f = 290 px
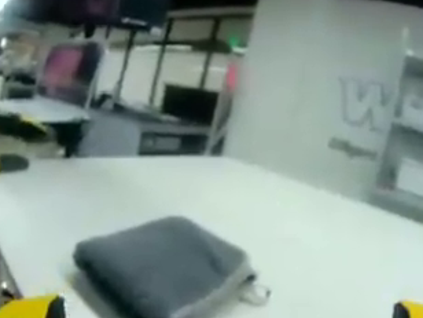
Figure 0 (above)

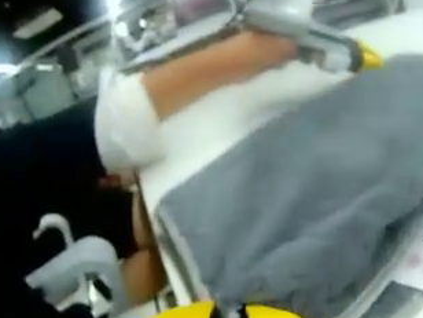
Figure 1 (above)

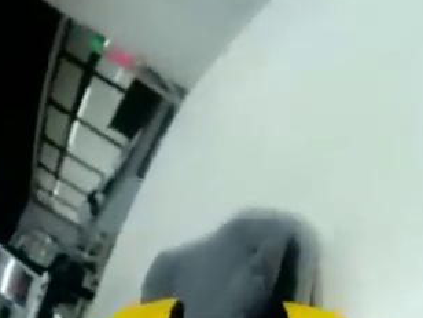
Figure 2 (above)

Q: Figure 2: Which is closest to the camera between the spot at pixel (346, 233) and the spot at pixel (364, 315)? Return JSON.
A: {"estimate": "spot at pixel (364, 315)"}
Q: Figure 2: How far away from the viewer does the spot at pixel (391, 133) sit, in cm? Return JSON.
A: {"estimate_cm": 14}
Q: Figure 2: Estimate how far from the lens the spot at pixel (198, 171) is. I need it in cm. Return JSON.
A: {"estimate_cm": 42}
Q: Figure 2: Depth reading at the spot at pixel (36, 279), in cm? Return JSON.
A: {"estimate_cm": 54}
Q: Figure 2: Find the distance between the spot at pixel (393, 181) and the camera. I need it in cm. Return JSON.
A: {"estimate_cm": 12}
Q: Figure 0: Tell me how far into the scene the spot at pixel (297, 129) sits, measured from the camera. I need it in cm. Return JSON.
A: {"estimate_cm": 300}
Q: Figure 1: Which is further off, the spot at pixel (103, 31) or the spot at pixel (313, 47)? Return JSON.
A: {"estimate": "spot at pixel (103, 31)"}
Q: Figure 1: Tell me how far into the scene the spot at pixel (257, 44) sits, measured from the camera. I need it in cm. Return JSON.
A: {"estimate_cm": 29}
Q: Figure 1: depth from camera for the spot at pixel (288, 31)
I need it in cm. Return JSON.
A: {"estimate_cm": 28}
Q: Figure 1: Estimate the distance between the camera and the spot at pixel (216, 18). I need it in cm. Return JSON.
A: {"estimate_cm": 71}
